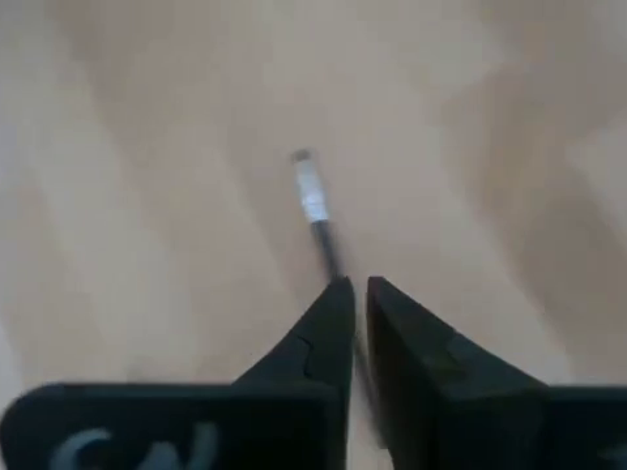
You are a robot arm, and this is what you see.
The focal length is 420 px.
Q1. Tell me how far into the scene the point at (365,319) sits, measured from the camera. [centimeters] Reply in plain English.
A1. The depth of the point at (365,319) is 20.0 centimeters.

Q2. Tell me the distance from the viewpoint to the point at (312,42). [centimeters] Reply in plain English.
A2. From the viewpoint of this photo, the point at (312,42) is 22.2 centimeters away.

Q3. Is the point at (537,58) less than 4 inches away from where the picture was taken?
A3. No.

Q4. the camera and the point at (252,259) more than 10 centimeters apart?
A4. Yes.

